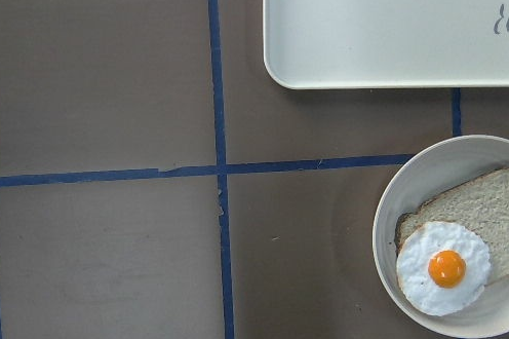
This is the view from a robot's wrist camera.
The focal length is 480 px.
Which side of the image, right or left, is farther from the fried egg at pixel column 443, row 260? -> Left.
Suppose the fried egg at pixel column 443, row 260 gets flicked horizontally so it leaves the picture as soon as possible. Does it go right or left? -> Right.
